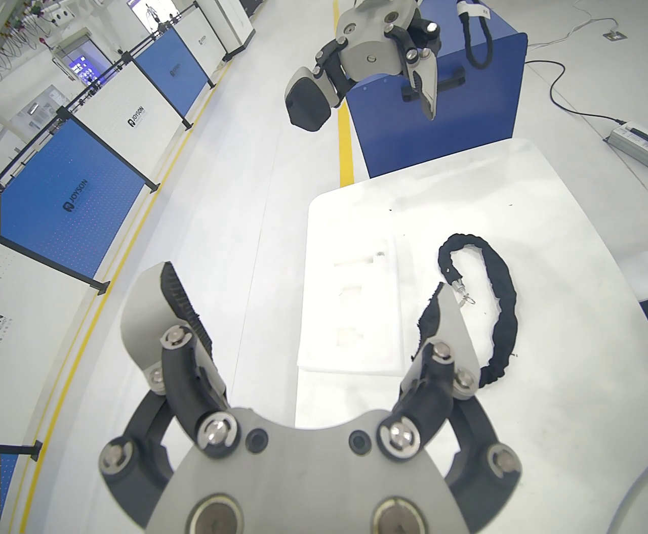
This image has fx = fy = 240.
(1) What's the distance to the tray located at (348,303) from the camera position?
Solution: roughly 513mm
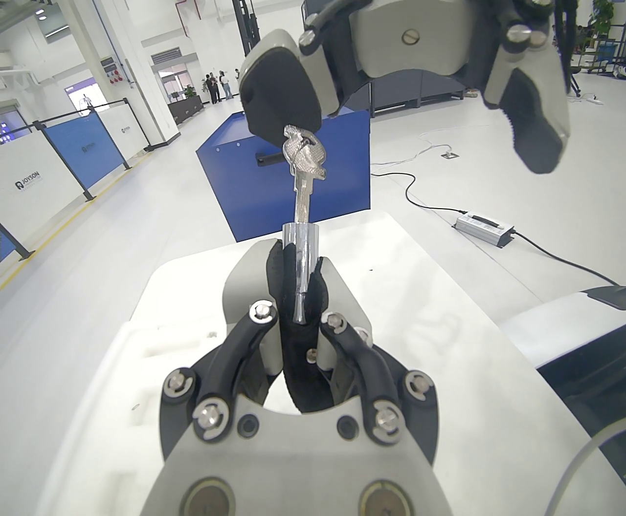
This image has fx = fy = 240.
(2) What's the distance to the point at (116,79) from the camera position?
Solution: roughly 4446mm
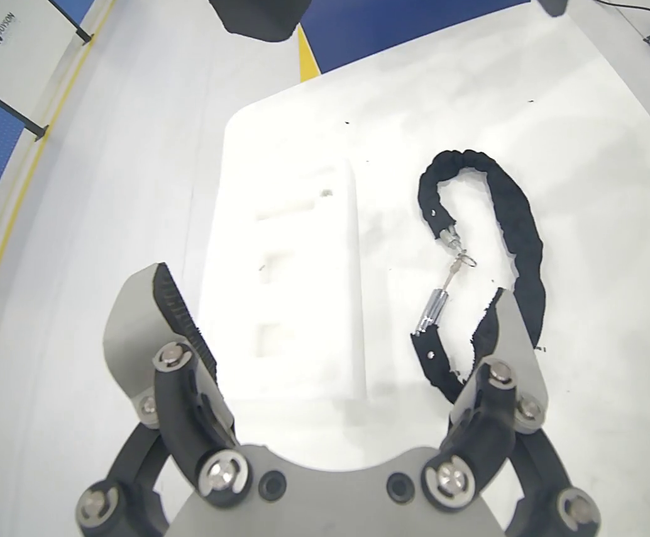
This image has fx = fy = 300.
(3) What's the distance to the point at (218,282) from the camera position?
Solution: roughly 399mm
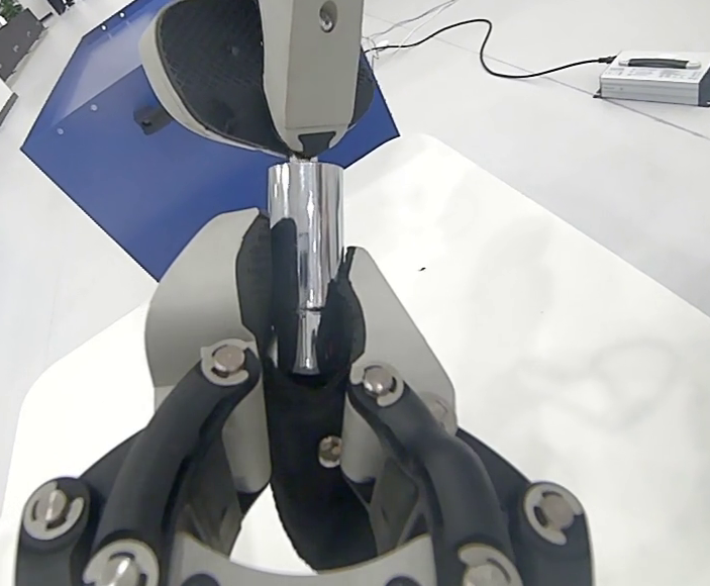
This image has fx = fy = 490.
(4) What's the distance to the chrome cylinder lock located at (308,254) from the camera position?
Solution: roughly 110mm
